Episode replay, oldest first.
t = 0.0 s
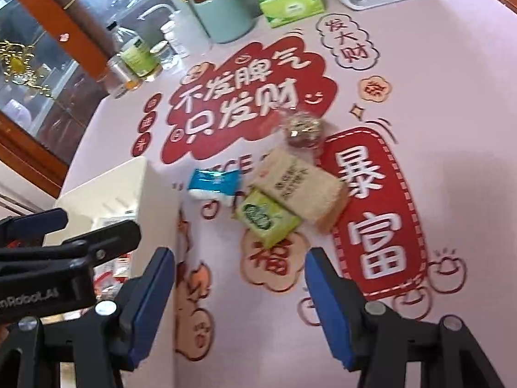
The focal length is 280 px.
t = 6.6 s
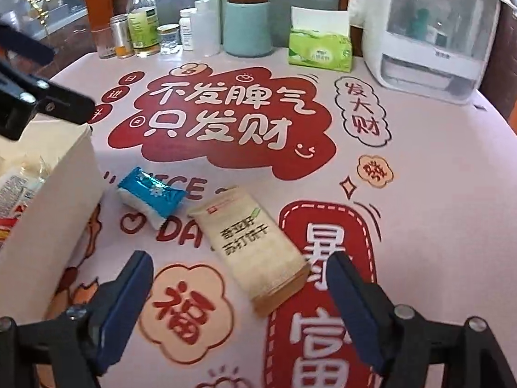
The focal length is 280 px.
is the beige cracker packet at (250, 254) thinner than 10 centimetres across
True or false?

True.

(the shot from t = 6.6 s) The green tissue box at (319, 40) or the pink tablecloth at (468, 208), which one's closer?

pink tablecloth

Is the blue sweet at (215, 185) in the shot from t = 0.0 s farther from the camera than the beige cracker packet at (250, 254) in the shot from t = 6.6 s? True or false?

True.

